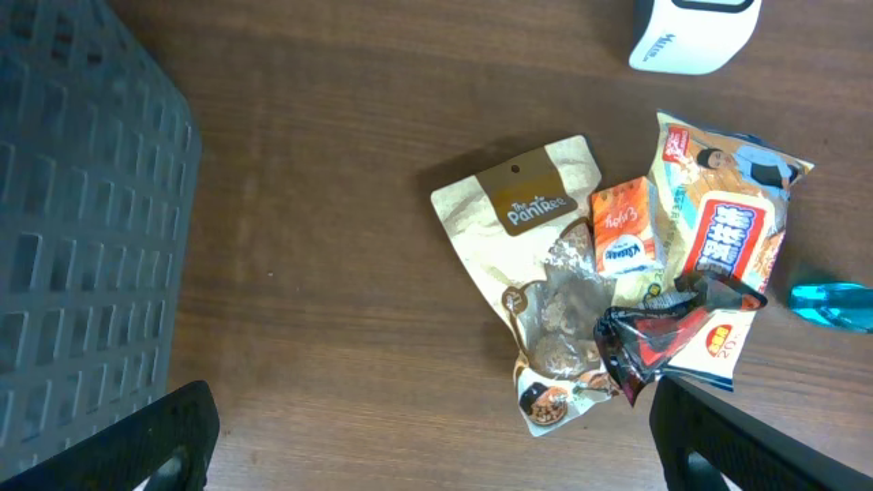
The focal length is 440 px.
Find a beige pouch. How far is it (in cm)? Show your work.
Location: (525, 217)
Endpoints: (505, 162), (605, 399)
Size in the image = √((605 - 505)² + (399 - 162)²) = 257 px
True size ≈ 21.5 cm
Depth = focal length · true size / size in the image = 440 · 21.5 / 257 = 36.8 cm
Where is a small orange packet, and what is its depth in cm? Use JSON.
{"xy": [626, 228], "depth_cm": 35.4}
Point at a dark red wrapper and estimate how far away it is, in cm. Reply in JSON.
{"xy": [652, 340], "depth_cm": 34.3}
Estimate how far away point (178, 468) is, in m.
0.083
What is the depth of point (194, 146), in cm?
38.5
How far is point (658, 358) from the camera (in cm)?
36.3
